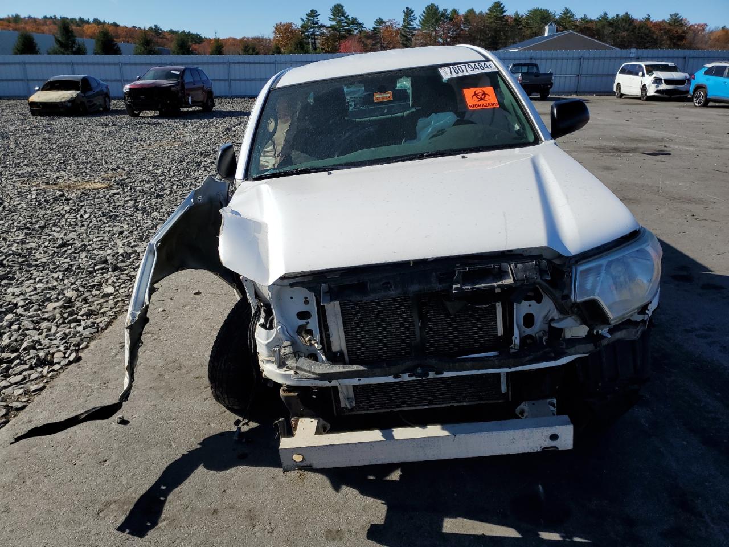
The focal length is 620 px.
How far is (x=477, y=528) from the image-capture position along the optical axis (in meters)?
2.74

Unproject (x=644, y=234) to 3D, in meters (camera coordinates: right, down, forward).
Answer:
(1.31, -0.18, 2.89)

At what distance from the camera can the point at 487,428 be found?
8.63 feet

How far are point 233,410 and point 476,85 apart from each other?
2.64m

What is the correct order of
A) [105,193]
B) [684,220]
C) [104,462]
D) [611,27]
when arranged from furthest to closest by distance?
[611,27] > [105,193] > [684,220] > [104,462]

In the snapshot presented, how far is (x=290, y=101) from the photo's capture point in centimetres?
424

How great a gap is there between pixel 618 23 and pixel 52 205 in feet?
275

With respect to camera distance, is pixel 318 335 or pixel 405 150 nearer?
pixel 318 335

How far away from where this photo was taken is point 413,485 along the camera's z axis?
3.06m

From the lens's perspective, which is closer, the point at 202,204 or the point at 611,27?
the point at 202,204

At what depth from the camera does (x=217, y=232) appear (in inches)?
160

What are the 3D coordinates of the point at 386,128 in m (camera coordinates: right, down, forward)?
(0.14, -0.92, 3.95)

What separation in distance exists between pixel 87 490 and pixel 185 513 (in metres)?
0.59

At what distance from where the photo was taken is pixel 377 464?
9.10ft

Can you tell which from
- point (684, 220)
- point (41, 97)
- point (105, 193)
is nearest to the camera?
point (684, 220)

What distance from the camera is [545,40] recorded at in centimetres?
5284

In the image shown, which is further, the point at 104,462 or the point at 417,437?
the point at 104,462

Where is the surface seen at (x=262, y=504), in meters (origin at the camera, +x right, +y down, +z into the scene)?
(-0.49, 1.11, 2.99)

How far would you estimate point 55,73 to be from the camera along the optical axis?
1272 inches

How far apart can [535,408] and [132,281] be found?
15.1 ft

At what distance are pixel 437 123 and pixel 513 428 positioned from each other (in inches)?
83.4

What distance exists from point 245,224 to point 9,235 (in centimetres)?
614

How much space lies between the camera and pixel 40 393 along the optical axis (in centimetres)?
412
